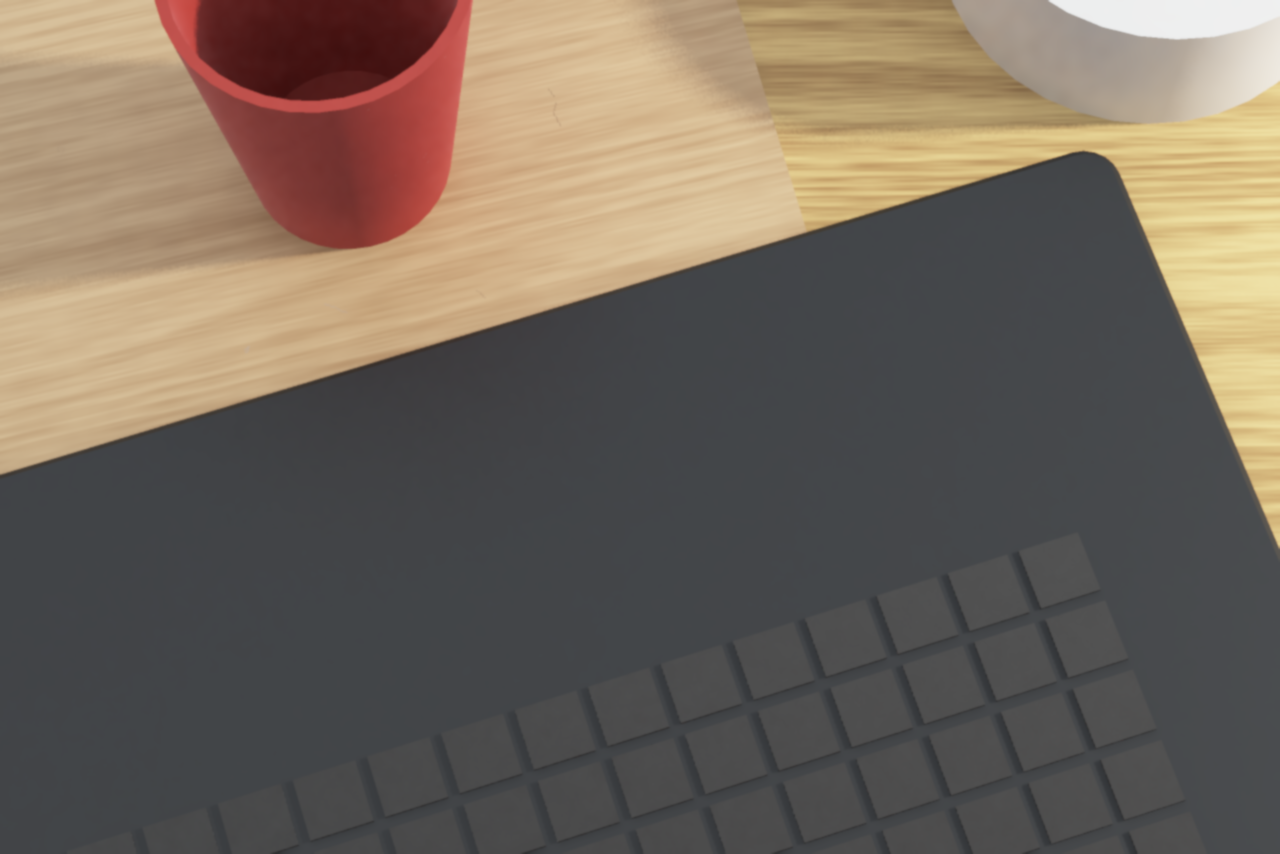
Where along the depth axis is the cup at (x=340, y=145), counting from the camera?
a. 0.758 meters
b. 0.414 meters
a
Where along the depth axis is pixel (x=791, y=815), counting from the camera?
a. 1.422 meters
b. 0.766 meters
b
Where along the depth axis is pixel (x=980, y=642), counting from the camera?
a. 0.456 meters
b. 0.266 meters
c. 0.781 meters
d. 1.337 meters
c
